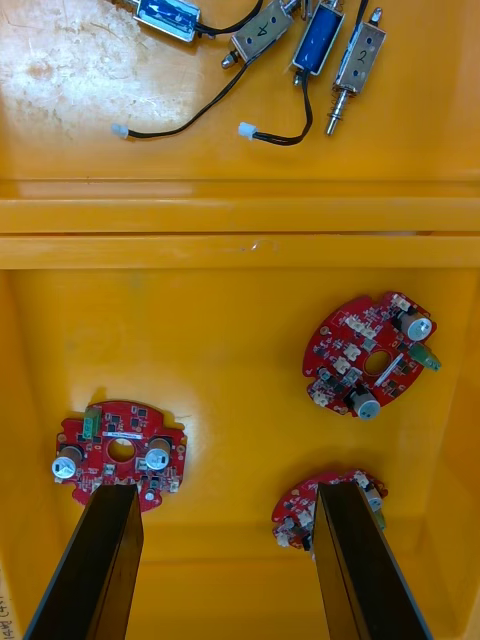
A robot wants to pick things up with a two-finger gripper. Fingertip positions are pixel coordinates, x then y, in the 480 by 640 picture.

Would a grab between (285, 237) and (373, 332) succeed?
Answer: No

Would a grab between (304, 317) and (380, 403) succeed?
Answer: Yes

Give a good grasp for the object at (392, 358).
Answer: [[297, 334], [393, 402]]

